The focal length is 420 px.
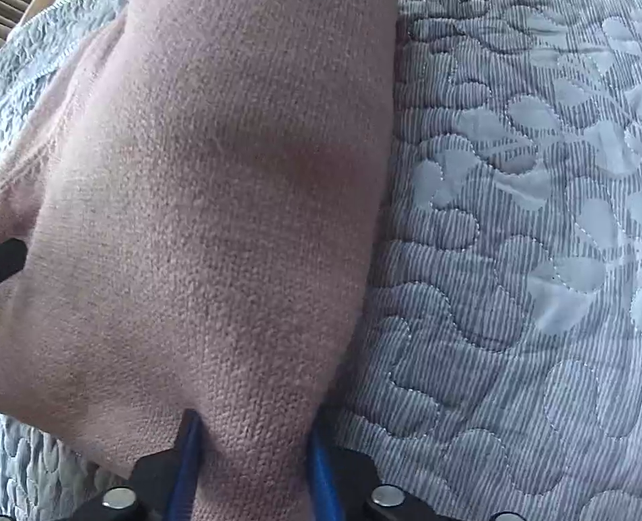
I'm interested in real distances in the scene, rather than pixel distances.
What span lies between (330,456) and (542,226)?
10.3 cm

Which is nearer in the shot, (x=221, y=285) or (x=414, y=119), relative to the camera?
(x=221, y=285)

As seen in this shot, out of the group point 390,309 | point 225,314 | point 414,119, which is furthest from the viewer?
point 414,119

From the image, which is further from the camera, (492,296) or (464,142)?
(464,142)

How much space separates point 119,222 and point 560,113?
174 mm

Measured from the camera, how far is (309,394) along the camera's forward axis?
11.1 cm

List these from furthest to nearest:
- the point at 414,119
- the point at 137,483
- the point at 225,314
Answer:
the point at 414,119 → the point at 225,314 → the point at 137,483

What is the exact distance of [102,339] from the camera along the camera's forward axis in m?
0.13

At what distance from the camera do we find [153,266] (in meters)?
0.12

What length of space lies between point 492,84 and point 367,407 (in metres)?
0.14

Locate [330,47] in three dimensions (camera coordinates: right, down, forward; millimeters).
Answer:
(6, -75, 131)

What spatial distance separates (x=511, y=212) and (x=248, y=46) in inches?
4.13

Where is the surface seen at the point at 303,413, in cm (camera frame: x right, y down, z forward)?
(-0.4, 4.2, 10.8)

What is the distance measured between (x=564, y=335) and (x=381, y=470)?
0.07 meters

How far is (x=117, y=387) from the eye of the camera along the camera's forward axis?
0.13 metres

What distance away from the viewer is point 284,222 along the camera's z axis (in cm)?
12.1

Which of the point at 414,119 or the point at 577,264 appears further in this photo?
the point at 414,119

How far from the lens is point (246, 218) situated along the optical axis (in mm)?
119

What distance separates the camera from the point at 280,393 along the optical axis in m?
0.11

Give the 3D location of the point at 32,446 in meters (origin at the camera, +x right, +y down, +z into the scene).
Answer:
(-0.176, 0.113, 0.190)

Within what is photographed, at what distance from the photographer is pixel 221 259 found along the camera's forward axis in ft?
0.38

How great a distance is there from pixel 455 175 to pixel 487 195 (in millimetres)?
16

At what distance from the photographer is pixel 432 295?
139 mm
